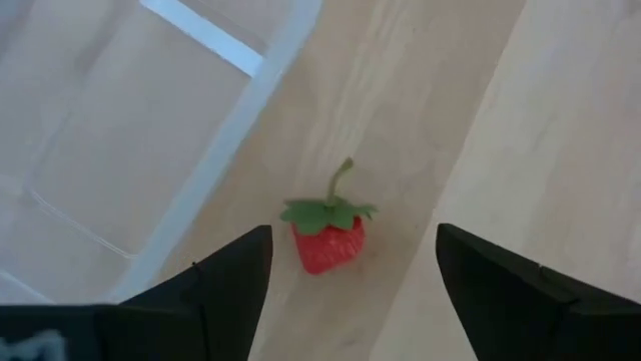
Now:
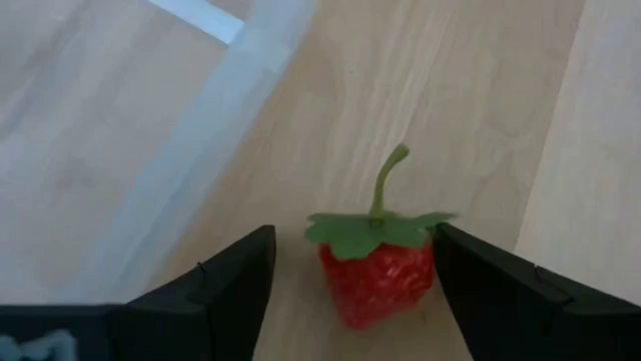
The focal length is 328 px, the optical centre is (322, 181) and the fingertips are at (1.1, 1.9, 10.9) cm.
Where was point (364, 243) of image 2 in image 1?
[318, 224]
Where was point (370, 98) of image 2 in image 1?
[336, 112]
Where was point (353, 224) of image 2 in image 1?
[314, 208]
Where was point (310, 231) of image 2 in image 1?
[284, 214]
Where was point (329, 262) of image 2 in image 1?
[296, 234]
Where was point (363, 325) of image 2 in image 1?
[317, 272]
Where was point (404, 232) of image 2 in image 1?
[345, 217]
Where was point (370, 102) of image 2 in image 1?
[336, 115]
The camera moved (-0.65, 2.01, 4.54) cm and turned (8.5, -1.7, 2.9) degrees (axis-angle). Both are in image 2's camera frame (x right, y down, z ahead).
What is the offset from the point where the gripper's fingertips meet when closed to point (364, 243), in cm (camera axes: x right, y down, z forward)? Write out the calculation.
In image 1: (318, 224)
Lens distortion: small
Corrected for the turn = (318, 224) rotated by (-8.5, 1.7, -2.9) degrees = (331, 275)
Parallax in x = 331 − 364 = -33 px
Pixels from centre = 331 − 322 = 9 px
Depth = (focal length × move right − pixels from centre × move ahead) / parallax = (328 × (-0.65) − 9 × 4.54) / (-33) = (-213.2 − 40.86) / (-33) = -254.06 / (-33) = 7.7 cm
Right of the camera = (x − centre x) × depth / focal length = (364 − 322) × 7.7 / 328 = 1.0 cm
Down from the camera = (y − centre y) × depth / focal length = (243 − 181) × 7.7 / 328 = 1.5 cm
Offset = (right, down, depth) − fingertips = (1.0, 1.5, 7.7) − (1.1, 1.9, 10.9) = (-0.1, -0.4, -3.2) cm
Would the fingertips close on that exact spot? maybe
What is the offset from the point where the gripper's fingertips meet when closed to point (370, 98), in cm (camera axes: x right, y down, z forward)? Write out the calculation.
In image 1: (336, 112)
Lens distortion: small
Corrected for the turn = (336, 112) rotated by (-8.5, 1.7, -2.9) degrees = (343, 161)
Parallax in y = 161 − 98 = 63 px
Pixels from centre = 161 − 181 = -20 px
Depth = (focal length × move down − pixels from centre × move ahead) / parallax = (328 × 2.01 − (-20) × 4.54) / 63 = (659.28 − (-90.8)) / 63 = 750.08 / 63 = 11.9 cm
Right of the camera = (x − centre x) × depth / focal length = (370 − 322) × 11.9 / 328 = 1.7 cm
Down from the camera = (y − centre y) × depth / focal length = (98 − 181) × 11.9 / 328 = -3.0 cm
Offset = (right, down, depth) − fingertips = (1.7, -3.0, 11.9) − (1.1, 1.9, 10.9) = (0.6, -4.9, 1.0) cm
Would the fingertips close on that exact spot? no
